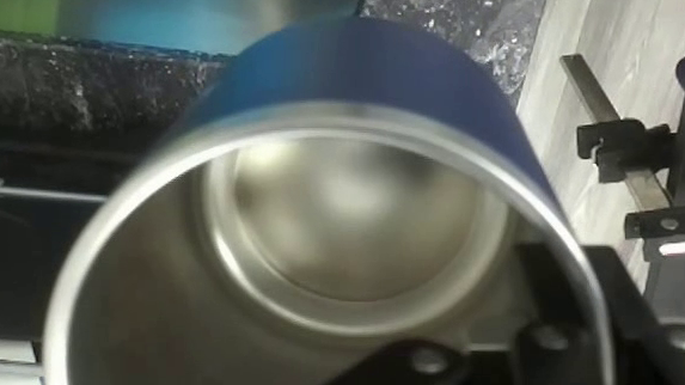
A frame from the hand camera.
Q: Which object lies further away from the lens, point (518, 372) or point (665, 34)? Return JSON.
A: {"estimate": "point (665, 34)"}
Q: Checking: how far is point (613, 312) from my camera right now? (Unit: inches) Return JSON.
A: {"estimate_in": 5.5}
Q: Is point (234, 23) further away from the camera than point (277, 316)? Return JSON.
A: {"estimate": true}
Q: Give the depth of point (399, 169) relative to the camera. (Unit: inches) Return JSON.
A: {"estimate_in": 8.6}
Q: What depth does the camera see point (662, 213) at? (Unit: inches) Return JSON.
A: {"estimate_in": 18.7}
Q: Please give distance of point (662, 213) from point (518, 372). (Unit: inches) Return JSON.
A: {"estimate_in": 15.4}
